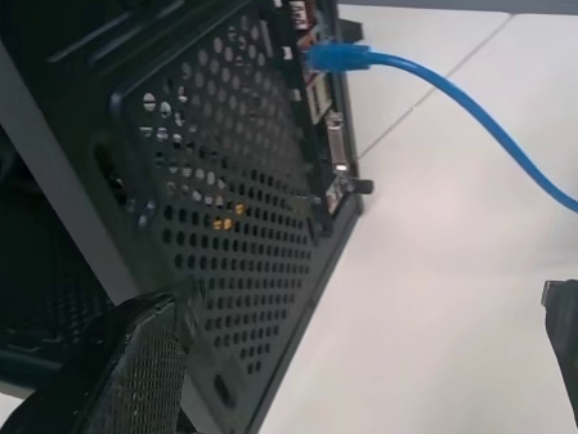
Input: what is distance between the surface at (391, 226) and the surface at (187, 37)
Output: 19.9 cm
Input: Could you work out the distance between the surface at (113, 368) and the surface at (178, 70)?
Output: Best guess: 11.7 cm.
Input: What's the range from the camera to the surface at (187, 37)?
Output: Close to 16.8 cm.
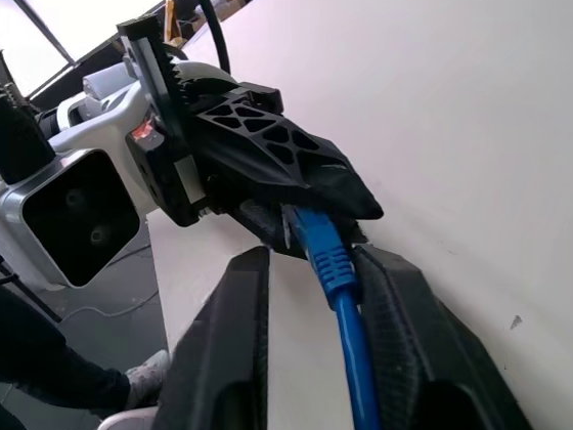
Input: what is distance between the surface at (240, 171) and the surface at (351, 377)
Output: 7.0 cm
Input: Could you work out the distance between the surface at (246, 119) and the surface at (529, 7)?
Output: Best guess: 27.3 cm.
Input: What's the range from the camera to the surface at (486, 295)?
Output: Close to 17.8 cm.
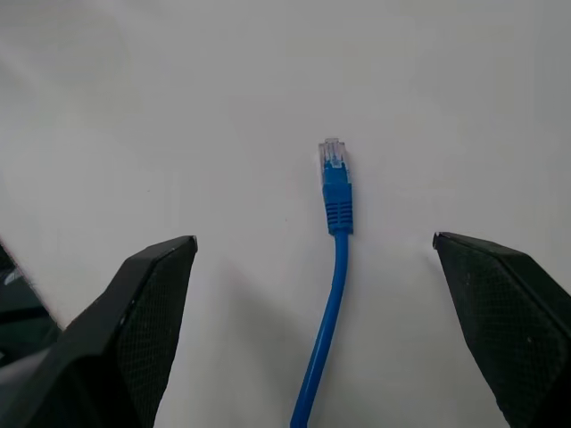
Input: what is distance between the surface at (281, 261) and the surface at (330, 211)
Output: 2.7 cm
Input: Could you work out the distance between the surface at (469, 245) and the surface at (298, 271)?
Output: Best guess: 6.1 cm.
Input: What's the range from the camera to the surface at (298, 271)?
Output: Close to 13.0 cm.
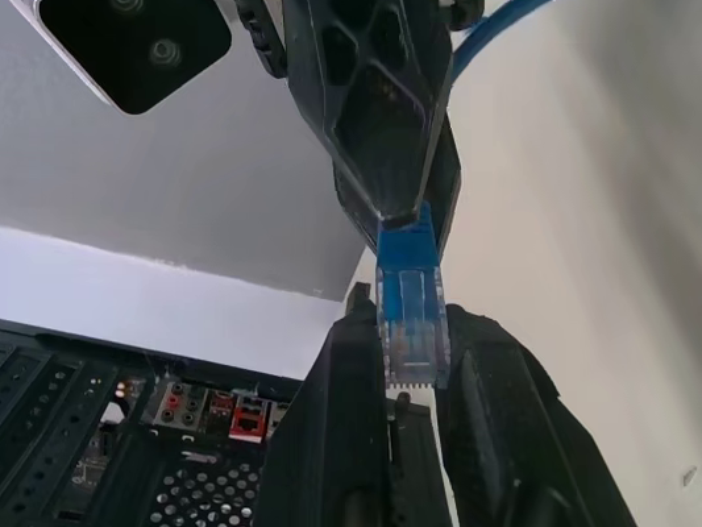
Input: what is distance between the surface at (12, 497) and the surface at (567, 178)
Output: 29.7 cm
Input: Could you work out the distance between the surface at (65, 442) and the surface at (81, 67)?
Output: Best guess: 21.5 cm.
Input: What's the range from the camera to the surface at (273, 443)?
Output: Close to 6.7 cm.
